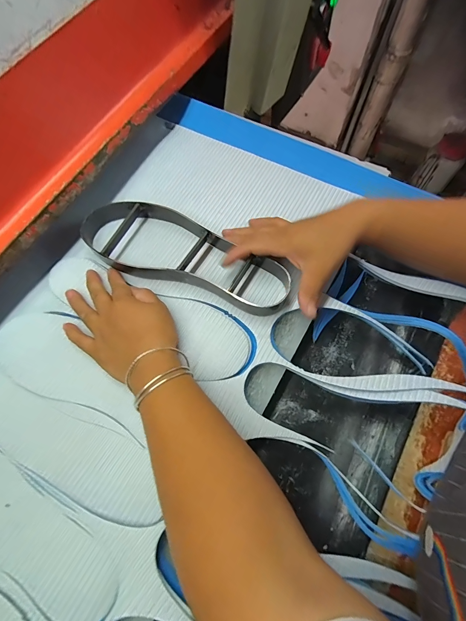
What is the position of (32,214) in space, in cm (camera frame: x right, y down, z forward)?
(-22.3, -10.7, 33.4)

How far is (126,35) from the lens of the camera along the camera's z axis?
417 mm

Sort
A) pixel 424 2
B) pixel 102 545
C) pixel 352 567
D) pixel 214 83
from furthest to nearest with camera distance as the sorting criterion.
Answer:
1. pixel 424 2
2. pixel 214 83
3. pixel 102 545
4. pixel 352 567

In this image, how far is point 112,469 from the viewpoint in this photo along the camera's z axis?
309 millimetres

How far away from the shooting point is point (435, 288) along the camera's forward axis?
1.159 ft

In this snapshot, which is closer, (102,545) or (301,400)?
(102,545)

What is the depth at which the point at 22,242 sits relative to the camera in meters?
0.33

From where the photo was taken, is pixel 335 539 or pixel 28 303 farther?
pixel 28 303

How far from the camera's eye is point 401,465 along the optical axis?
33.0 centimetres

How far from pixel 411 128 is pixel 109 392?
1.96 meters

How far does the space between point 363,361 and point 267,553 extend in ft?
0.84

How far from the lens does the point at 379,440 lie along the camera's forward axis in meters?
0.34

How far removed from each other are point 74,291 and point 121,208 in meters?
0.12

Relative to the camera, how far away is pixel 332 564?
257 mm

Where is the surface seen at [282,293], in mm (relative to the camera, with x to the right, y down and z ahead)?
(62, -21, 374)

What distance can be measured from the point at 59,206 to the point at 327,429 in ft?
1.34

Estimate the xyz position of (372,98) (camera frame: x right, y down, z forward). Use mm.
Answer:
(679, -1030, 1464)

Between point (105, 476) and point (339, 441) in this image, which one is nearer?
point (105, 476)

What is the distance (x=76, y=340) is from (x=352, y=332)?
1.120ft

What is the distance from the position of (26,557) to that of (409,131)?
2.11m

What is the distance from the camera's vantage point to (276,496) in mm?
234

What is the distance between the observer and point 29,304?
370 mm

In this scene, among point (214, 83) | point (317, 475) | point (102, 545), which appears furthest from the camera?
point (214, 83)
